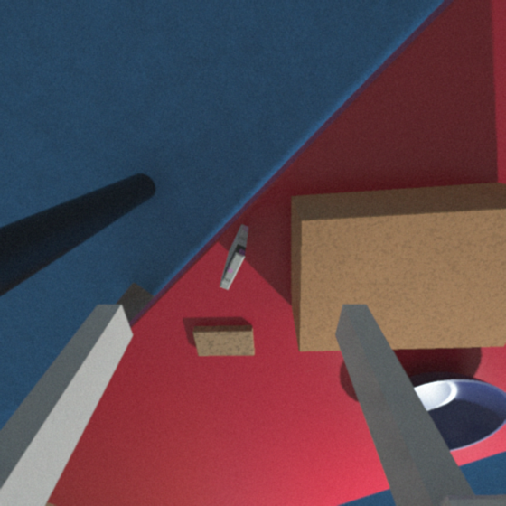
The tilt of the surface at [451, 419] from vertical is 50°.
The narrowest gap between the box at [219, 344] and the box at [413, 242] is 4.8 cm.
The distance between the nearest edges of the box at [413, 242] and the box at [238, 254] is 3.7 cm.
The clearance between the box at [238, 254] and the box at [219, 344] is 8.6 cm.
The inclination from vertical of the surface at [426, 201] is 0°.
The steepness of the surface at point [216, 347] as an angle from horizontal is 0°.
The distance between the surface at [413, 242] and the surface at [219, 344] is 20.8 cm.
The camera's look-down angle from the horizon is 62°.
